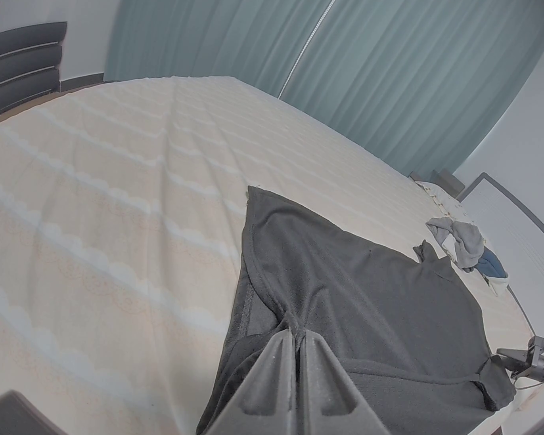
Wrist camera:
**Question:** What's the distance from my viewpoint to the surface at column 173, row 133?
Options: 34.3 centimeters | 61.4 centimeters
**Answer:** 34.3 centimeters

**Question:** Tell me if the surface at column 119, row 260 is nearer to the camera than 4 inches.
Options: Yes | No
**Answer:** No

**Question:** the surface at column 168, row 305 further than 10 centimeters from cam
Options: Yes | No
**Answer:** Yes

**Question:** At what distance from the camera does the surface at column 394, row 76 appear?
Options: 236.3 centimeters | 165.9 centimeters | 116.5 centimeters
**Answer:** 116.5 centimeters

